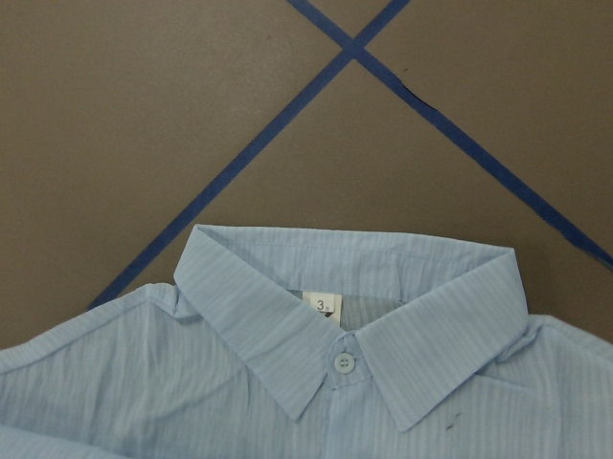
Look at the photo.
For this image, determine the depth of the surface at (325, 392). around 260mm
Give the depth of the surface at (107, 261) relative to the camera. around 299mm
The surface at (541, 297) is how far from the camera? around 266mm
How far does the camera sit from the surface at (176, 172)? around 304mm
